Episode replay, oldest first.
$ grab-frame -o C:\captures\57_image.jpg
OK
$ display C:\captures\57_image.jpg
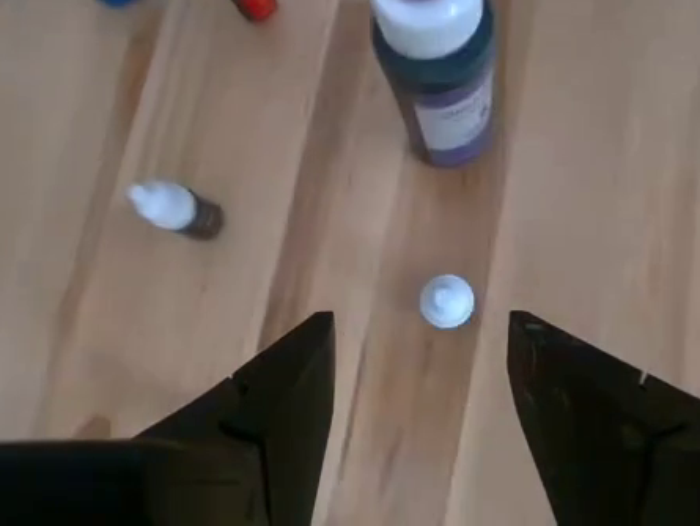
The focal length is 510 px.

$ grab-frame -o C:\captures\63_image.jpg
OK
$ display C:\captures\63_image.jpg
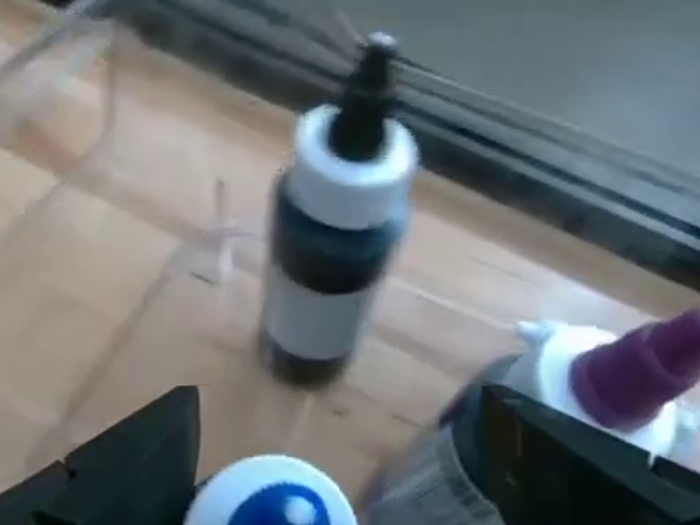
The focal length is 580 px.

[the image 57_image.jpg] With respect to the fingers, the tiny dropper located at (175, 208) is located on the left.
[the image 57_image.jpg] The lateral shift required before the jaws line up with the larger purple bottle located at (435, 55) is 0.4 cm to the right.
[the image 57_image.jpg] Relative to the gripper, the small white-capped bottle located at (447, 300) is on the right.
